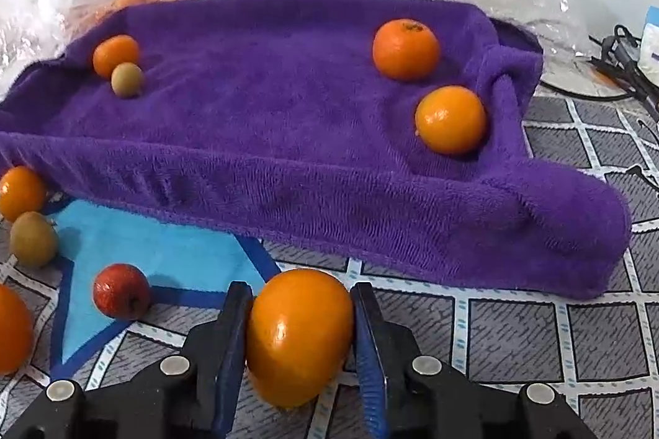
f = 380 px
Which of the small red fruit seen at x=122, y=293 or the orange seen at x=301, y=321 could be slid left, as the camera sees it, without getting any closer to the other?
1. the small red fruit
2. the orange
1
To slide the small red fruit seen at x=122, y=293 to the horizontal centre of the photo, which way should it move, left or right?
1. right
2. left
1
